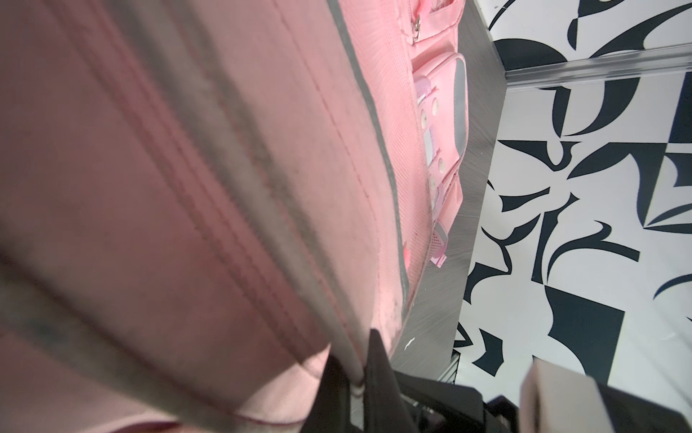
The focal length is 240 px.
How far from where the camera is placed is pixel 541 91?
612mm

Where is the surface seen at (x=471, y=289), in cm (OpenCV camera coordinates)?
(33.9, 21.6, 69.2)

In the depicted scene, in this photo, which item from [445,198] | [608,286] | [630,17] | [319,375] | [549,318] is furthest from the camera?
[549,318]

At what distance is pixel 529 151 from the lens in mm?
623

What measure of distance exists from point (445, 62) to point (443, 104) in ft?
0.12

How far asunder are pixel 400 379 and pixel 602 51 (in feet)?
2.41

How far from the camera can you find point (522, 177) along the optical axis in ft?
2.07

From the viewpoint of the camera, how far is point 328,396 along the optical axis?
62 mm

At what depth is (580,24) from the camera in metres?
0.46

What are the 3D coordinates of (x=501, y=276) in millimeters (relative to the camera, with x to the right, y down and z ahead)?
(397, 171, 649)

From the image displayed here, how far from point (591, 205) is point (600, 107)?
8.17 inches

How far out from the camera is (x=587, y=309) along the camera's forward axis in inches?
21.15

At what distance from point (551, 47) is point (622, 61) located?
5.64 inches

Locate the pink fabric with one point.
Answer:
(224, 188)

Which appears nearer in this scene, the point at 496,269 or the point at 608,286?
the point at 608,286

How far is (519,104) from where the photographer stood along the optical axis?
0.64 m

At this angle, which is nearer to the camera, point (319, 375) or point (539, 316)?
point (319, 375)

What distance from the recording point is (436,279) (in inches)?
19.38
